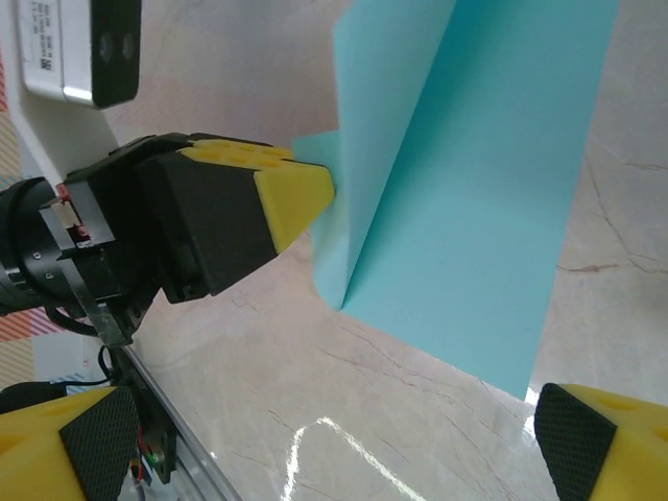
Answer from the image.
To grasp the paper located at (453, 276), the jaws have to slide right.
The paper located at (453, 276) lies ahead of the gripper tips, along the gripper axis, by 6.8 centimeters.
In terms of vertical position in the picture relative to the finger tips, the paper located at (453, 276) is further up.
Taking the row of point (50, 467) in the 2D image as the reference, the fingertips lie above it.
